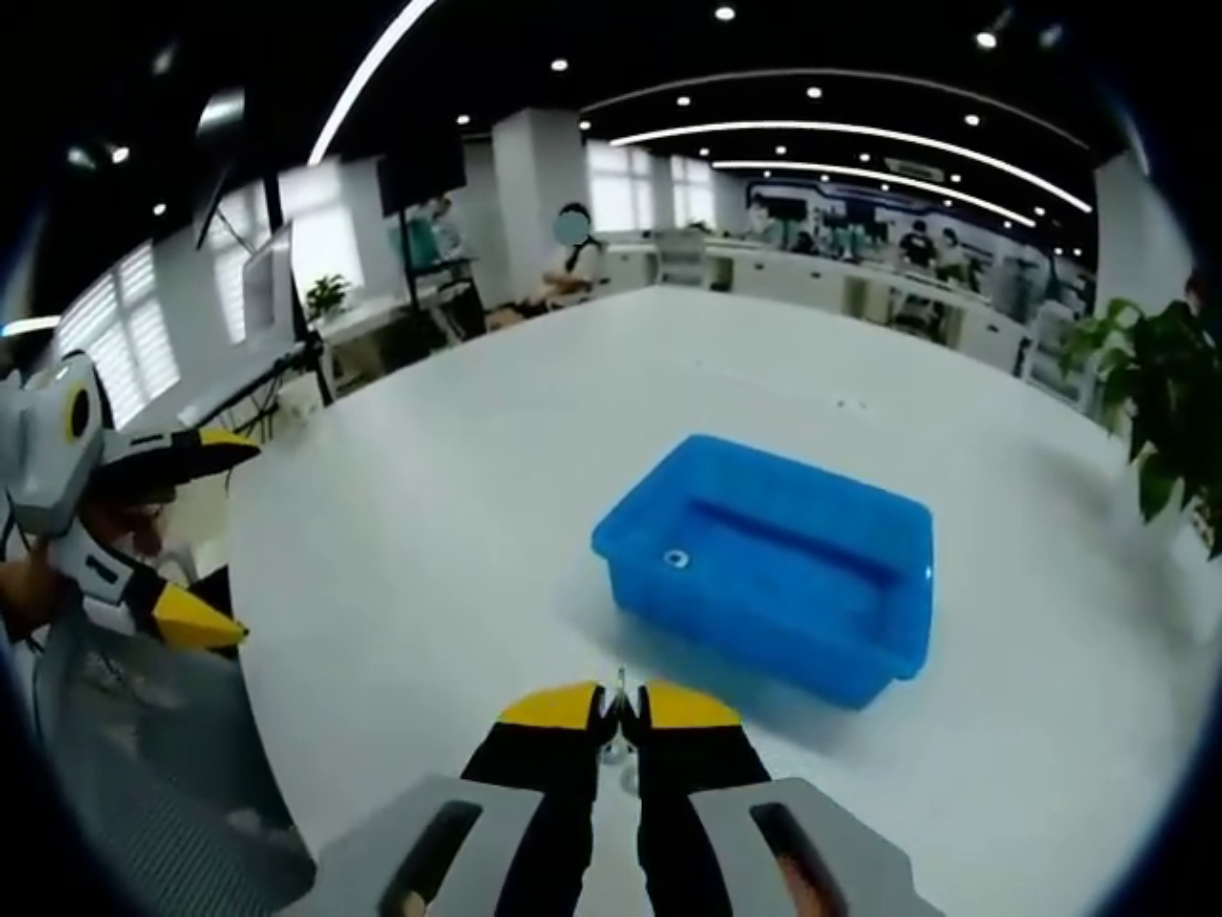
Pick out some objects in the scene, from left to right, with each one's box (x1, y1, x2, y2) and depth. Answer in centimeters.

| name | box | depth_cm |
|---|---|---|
| green potted plant | [306, 275, 351, 319] | 208.7 |
| blue plastic bin | [592, 436, 934, 709] | 22.2 |
| gray mesh chair | [655, 229, 708, 287] | 253.3 |
| computer monitor | [760, 195, 808, 224] | 403.9 |
| computer monitor | [846, 199, 876, 225] | 344.7 |

